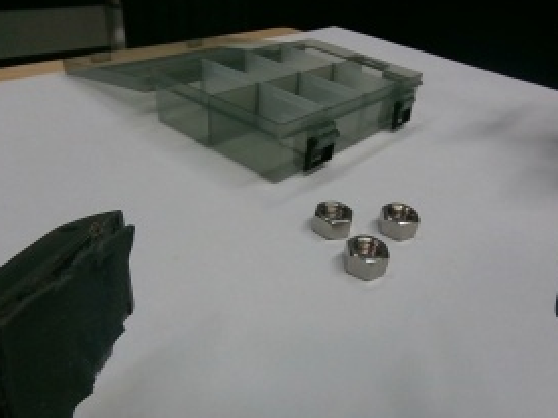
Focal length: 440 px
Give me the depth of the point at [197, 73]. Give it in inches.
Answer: about 14 in
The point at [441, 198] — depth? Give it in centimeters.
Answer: about 29 cm
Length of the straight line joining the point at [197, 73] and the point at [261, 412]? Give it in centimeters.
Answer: about 28 cm
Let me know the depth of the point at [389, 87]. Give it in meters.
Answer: about 0.35 m
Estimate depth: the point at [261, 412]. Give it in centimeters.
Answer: about 16 cm
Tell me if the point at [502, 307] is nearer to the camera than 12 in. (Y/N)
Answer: Y
